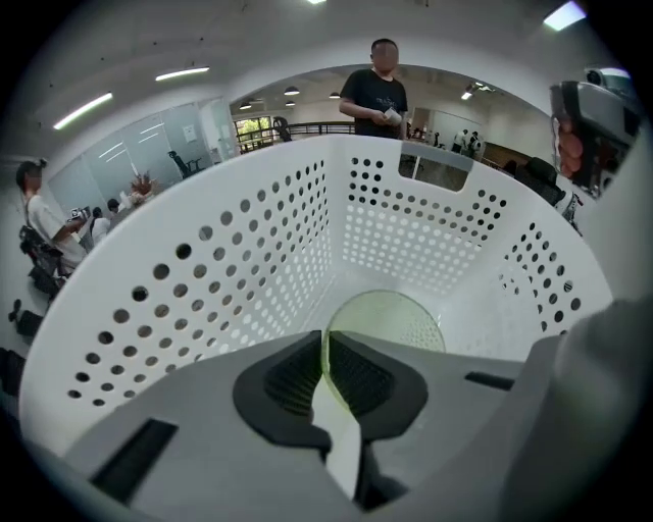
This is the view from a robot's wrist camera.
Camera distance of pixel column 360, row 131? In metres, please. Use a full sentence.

Pixel column 360, row 131 is at a depth of 0.907 metres.

